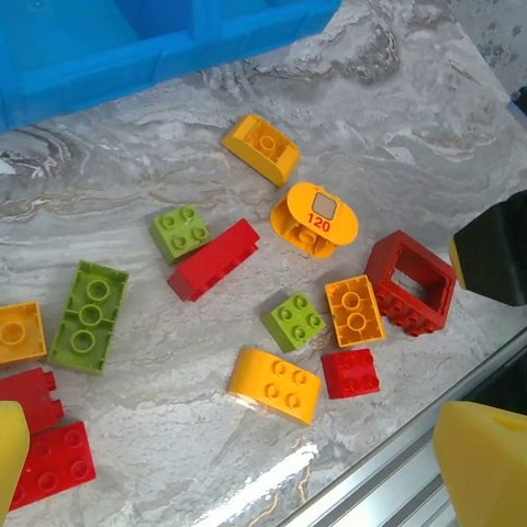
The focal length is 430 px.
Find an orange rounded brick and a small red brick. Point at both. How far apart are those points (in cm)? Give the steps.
Orange rounded brick: pixel (273, 384), depth ~ 28.0 cm
Small red brick: pixel (350, 373), depth ~ 30.6 cm
Gap across the image ~ 5.8 cm
Depth gap = 30.6 - 28.0 = 2.6 cm
Distance = sqrt(gap across the image**2 + depth gap**2) = sqrt(5.8**2 + 2.6**2) = 6.4 cm
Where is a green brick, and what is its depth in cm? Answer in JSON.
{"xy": [89, 315], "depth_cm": 26.2}
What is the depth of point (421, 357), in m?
0.353
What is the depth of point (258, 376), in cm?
28.3
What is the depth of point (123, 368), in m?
0.273
